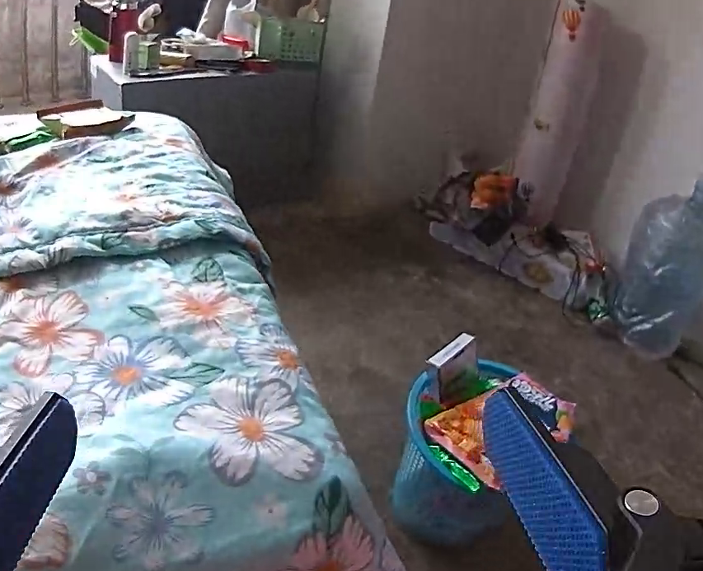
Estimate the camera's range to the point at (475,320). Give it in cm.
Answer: The distance from the camera to the point at (475,320) is 121.4 centimetres.
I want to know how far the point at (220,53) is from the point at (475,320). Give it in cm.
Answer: The real-world distance between the point at (220,53) and the point at (475,320) is approximately 94.8 centimetres.
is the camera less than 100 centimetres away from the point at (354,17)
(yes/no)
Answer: No.
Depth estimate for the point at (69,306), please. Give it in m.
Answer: From the lens, the point at (69,306) is about 0.295 metres away.
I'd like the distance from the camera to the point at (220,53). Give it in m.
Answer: The point at (220,53) is at a depth of 1.207 metres.
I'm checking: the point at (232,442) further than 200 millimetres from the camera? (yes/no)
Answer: Yes.
